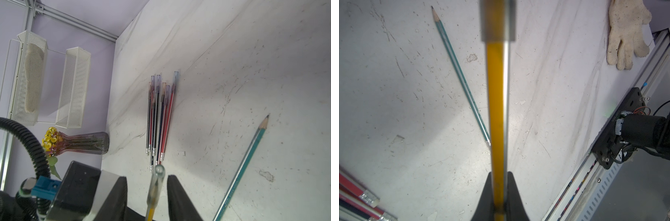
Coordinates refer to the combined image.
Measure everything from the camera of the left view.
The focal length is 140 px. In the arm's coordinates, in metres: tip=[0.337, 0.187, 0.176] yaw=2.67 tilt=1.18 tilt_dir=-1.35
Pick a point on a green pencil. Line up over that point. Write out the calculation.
Green pencil: at (241, 170)
Spot straight below the gripper: (250, 170)
Gap right in the picture: about -0.009 m
Gap up in the picture: about 0.000 m
Picture right, in the arm's axes = (cos(yaw), sin(yaw)) = (cos(2.67), sin(2.67)) = (-0.891, 0.454)
Picture up, in the arm's axes = (-sin(yaw), cos(yaw)) = (-0.454, -0.891)
Move = gap right * picture right + gap up * picture up = -0.009 * (-0.891, 0.454) + 0.000 * (-0.454, -0.891) = (0.008, -0.004) m
Target = tip + move = (0.337, 0.187) + (0.008, -0.004) = (0.345, 0.183) m
Length of the move = sqrt(0.008^2 + (-0.004)^2) = 0.009 m
Lined up before the move (within 0.02 m)? 0.009 < 0.02, so yes
